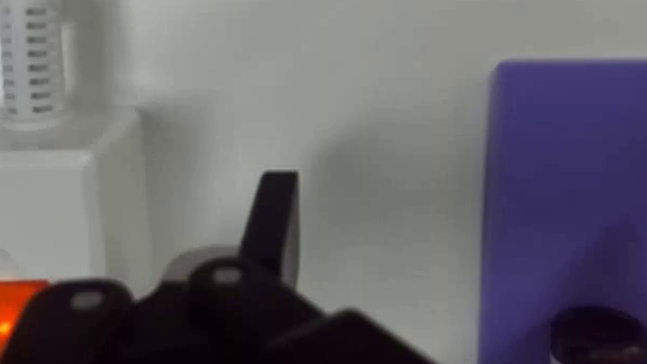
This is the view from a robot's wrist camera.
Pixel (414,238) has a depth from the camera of 201 mm.
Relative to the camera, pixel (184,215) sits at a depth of 200 mm.
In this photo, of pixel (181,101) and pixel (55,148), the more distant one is pixel (181,101).
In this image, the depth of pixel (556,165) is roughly 194 mm.
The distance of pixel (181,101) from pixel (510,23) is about 81 mm.
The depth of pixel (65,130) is 168 mm.
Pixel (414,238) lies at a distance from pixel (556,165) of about 40 mm.
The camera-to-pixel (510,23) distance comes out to 183 mm.
